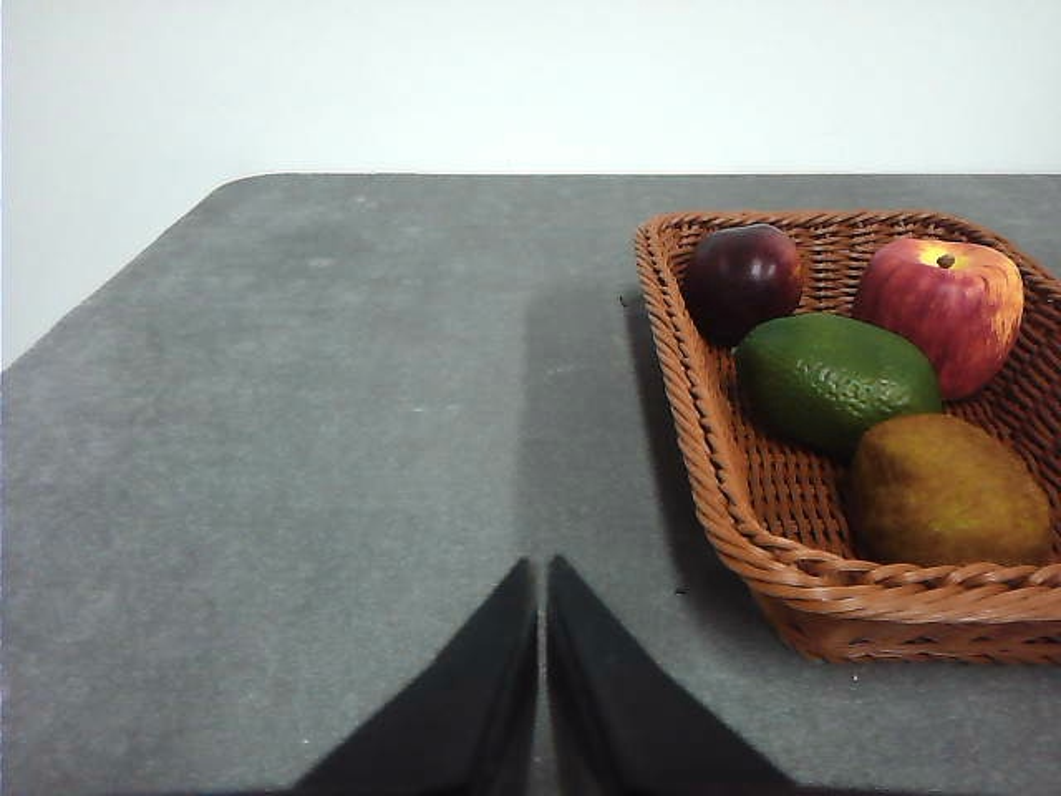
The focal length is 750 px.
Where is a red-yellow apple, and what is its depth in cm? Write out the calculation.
Pixel: (939, 307)
Edge pixels: (886, 246), (1006, 355)
Apparent size = sqrt((1006 - 886)**2 + (355 - 246)**2) = 162 px
Actual size ~ 7.1 cm
Distance from the camera = focal length * actual size / apparent size = 750 * 7.1 / 162 = 32.9 cm
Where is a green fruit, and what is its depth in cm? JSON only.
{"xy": [834, 382], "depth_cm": 30.0}
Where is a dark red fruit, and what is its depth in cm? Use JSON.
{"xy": [743, 282], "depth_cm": 37.4}
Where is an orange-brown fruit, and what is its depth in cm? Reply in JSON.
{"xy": [950, 493], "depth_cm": 23.8}
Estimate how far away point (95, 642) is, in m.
0.26
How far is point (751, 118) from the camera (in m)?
0.69
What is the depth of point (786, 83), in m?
0.67
